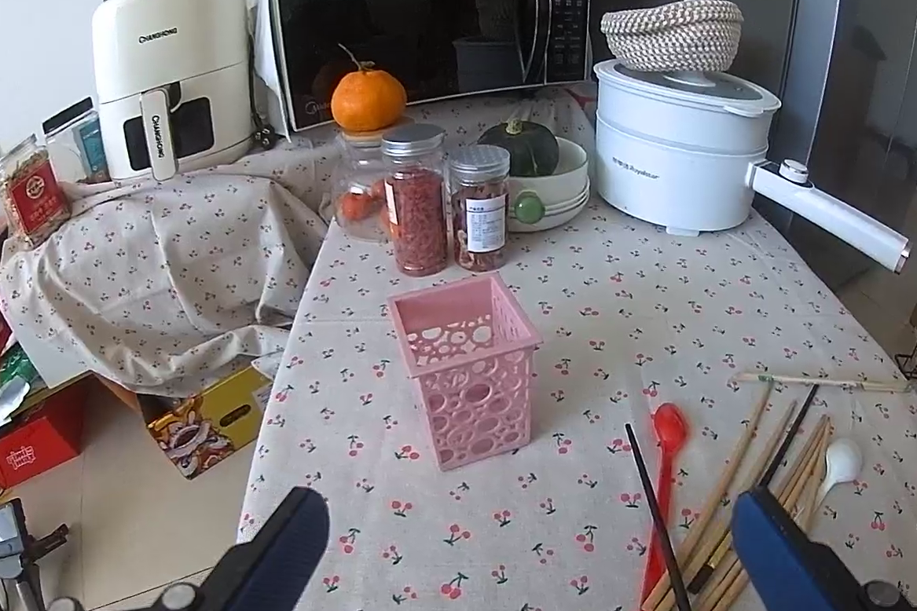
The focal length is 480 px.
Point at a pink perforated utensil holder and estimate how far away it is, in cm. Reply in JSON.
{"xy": [477, 399], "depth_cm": 29.0}
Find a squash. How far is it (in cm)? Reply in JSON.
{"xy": [533, 148], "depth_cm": 51.0}
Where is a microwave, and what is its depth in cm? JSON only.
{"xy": [455, 9], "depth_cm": 51.1}
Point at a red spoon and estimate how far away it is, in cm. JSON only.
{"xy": [669, 420], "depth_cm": 34.5}
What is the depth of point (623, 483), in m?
0.317
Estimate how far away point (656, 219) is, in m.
0.549
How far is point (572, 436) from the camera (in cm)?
34.6
